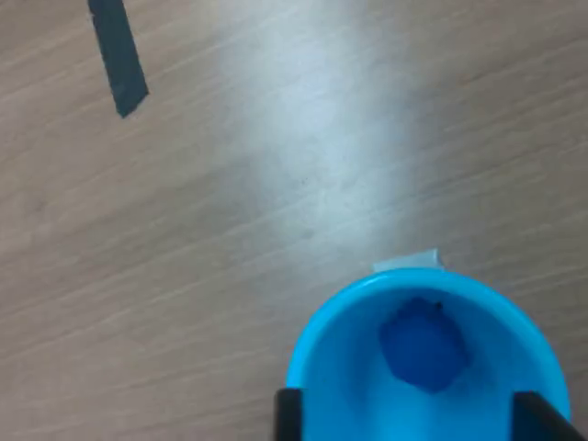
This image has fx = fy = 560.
the dark tape strip compared to the blue cup, nearer:
the blue cup
the dark blue cube - width:
0.037 metres
the dark blue cube z distance from camera:
0.256 metres
